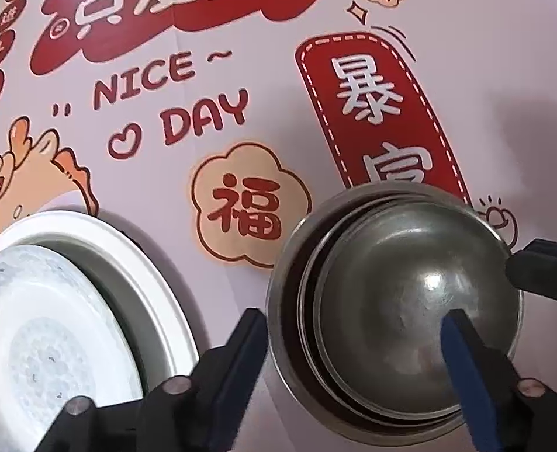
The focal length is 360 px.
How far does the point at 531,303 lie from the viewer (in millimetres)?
231

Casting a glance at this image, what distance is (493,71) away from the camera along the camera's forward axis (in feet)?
0.94

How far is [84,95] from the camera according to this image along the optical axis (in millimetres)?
270

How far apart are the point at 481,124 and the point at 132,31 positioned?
0.34 meters

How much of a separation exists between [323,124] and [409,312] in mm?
159

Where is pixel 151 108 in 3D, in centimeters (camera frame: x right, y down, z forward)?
(-10.5, -9.2, 26.6)

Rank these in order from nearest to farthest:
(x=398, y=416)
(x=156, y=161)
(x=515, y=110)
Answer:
(x=398, y=416), (x=156, y=161), (x=515, y=110)

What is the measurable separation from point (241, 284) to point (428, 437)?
0.15 metres

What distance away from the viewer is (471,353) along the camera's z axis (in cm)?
8.3

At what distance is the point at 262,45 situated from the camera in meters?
0.28

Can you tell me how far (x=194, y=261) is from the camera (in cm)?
23.7

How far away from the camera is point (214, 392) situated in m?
0.08

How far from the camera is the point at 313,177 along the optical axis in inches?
9.97

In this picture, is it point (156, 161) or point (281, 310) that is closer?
point (281, 310)

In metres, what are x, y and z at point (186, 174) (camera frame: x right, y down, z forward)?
(-0.067, -0.037, 0.252)

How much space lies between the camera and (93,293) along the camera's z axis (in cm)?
19.2

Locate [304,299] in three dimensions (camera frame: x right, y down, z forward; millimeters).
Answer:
(12, 34, 167)

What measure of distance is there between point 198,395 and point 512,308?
0.16m

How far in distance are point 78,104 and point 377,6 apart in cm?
29.5

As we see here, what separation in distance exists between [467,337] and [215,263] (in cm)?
17.5

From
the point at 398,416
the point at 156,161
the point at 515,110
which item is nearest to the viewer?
the point at 398,416

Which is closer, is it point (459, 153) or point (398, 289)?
point (398, 289)

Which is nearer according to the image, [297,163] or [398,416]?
[398,416]
